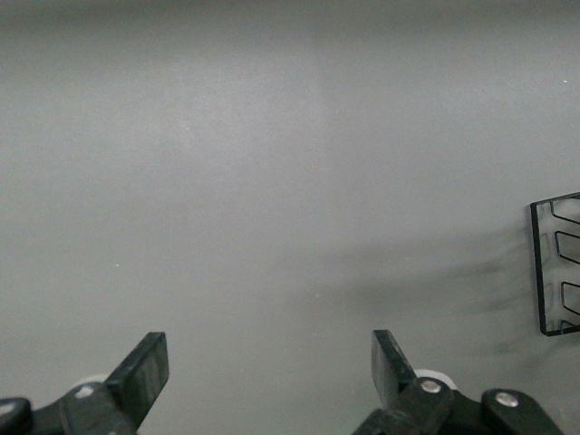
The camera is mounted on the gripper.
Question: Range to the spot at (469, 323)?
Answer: Its depth is about 58.1 centimetres.

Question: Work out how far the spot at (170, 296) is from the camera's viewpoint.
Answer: I'd estimate 57.4 centimetres.

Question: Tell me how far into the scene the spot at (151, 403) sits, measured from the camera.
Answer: Depth: 13.2 centimetres.

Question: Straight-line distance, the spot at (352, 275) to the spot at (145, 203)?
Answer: approx 34.9 centimetres

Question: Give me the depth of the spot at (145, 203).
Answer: Close to 55.1 centimetres.

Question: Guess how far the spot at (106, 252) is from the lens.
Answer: Around 56.3 centimetres.

